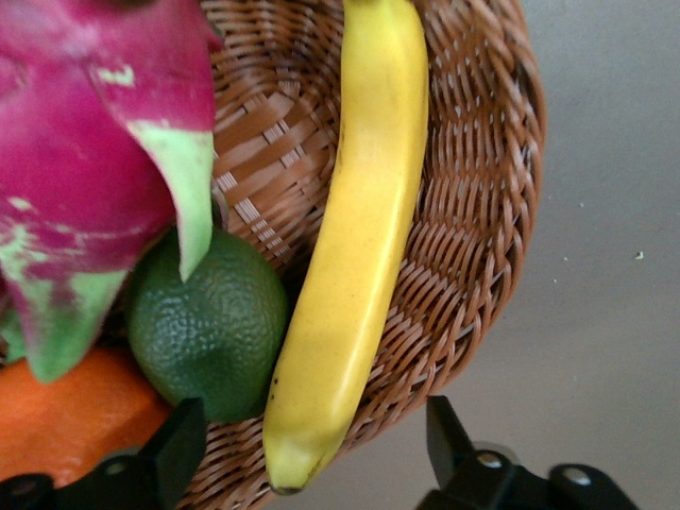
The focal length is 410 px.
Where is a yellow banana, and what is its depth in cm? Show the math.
Position in the image: (355, 244)
Endpoints: (317, 241), (403, 258)
Span in pixels = √((403 − 317)² + (258 − 241)²) = 88 px
Real span ≈ 3.6 cm
Distance from the camera = focal length × real span ÷ span in pixels = 410 × 3.6 ÷ 88 = 16.8 cm
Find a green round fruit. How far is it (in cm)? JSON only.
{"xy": [206, 324], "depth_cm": 14.5}
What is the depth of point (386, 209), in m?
0.161
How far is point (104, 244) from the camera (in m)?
0.124
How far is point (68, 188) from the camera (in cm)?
10.6
